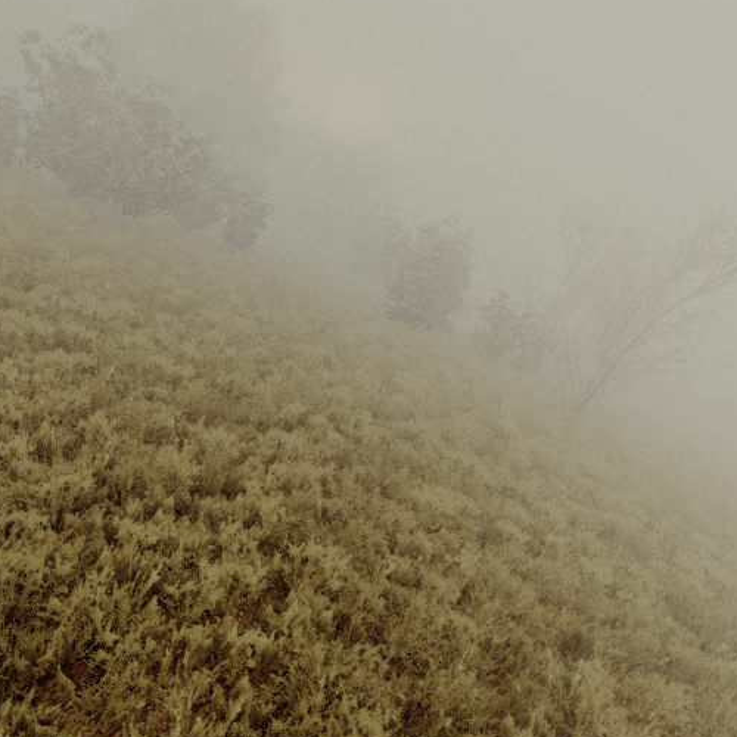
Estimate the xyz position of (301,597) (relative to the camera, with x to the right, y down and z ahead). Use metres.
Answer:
(-0.67, 2.30, 4.80)

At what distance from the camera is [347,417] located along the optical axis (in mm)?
9741

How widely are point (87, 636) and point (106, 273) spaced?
10.9 metres

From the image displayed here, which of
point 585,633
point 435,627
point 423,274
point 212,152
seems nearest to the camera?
point 435,627

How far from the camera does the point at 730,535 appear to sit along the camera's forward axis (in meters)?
12.6

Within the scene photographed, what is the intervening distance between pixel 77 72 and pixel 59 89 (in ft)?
4.80

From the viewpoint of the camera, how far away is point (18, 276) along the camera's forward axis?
9994 mm

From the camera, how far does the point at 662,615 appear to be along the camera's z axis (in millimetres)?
7143

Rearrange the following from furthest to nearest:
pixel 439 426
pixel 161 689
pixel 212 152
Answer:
pixel 212 152
pixel 439 426
pixel 161 689

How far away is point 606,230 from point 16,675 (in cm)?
3363

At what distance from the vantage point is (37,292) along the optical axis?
9932 mm

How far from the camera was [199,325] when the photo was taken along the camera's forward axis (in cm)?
1173

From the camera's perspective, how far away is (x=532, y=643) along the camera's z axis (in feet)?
18.0

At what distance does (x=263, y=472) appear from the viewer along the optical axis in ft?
22.0

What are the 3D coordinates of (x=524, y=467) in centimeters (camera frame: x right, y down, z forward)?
(371, 236, 1130)

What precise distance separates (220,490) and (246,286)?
14.5 metres

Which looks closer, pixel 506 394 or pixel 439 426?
pixel 439 426

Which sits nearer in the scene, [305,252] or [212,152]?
[212,152]

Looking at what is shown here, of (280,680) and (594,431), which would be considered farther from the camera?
(594,431)

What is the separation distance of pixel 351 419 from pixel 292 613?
17.9 ft
